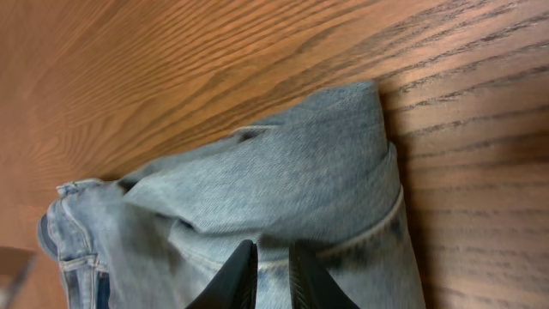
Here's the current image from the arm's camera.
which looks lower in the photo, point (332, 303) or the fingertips point (332, 303)
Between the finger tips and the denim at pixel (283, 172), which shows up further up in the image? the denim at pixel (283, 172)
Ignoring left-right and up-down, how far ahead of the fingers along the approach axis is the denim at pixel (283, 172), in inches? 1.2 in
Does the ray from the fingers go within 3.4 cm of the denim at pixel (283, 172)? yes
